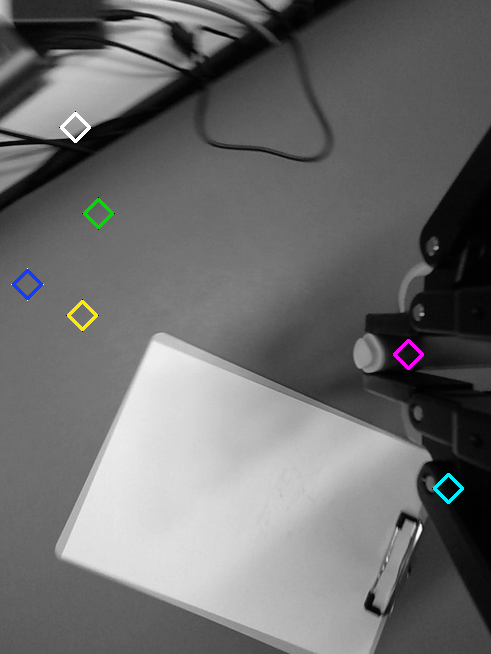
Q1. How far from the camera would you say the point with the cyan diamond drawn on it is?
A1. Roughly 10.3 centimetres

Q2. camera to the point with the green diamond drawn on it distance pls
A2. Roughly 37.9 centimetres

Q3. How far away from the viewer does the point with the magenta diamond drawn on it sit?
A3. Roughly 14.7 centimetres

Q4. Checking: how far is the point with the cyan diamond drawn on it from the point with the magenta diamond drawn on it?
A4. Roughly 5.5 centimetres

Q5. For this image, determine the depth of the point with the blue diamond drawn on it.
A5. Roughly 37.1 centimetres

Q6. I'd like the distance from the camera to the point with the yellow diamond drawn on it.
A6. Roughly 37.2 centimetres

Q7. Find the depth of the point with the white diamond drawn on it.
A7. Roughly 38.2 centimetres

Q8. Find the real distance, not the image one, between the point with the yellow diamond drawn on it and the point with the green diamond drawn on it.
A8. Roughly 10.0 centimetres

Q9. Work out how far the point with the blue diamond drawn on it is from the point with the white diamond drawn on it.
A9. Roughly 16.0 centimetres

